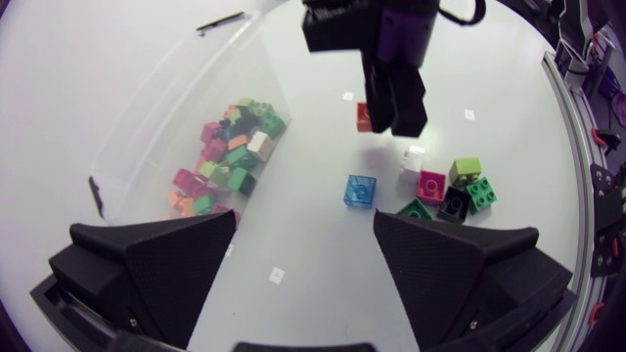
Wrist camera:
What would you say the width of the translucent blue brick located at <362, 185> is, in mm? Write numbers in words.
=> thirty millimetres
Let me know the depth of the translucent blue brick located at <362, 185>. (in mm) Write numbers in words.
=> two hundred forty-one millimetres
Is the orange brick located at <240, 141> or the magenta brick located at <211, 153> the nearer one?
=> the magenta brick
